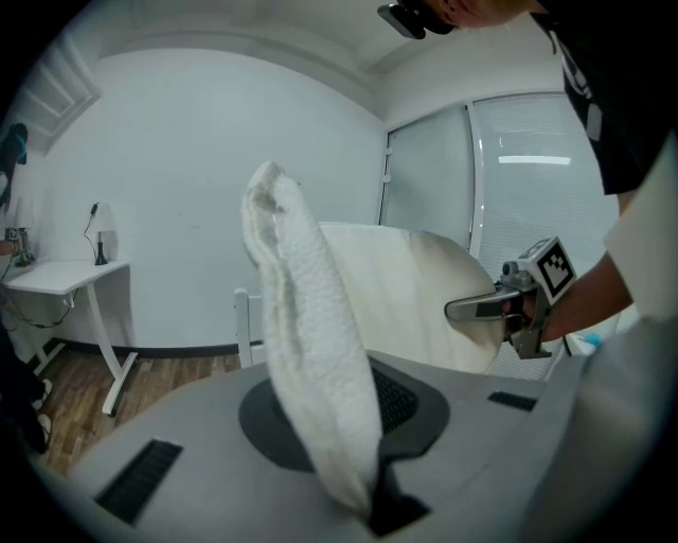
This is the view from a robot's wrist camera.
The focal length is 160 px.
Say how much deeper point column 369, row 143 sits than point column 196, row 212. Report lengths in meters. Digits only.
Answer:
0.62
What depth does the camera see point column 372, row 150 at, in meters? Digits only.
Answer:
1.50
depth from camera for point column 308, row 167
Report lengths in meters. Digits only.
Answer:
1.21
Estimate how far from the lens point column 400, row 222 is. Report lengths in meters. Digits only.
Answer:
1.49
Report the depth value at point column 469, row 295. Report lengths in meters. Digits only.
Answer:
0.18
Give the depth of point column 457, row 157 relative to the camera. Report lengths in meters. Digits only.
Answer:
0.97
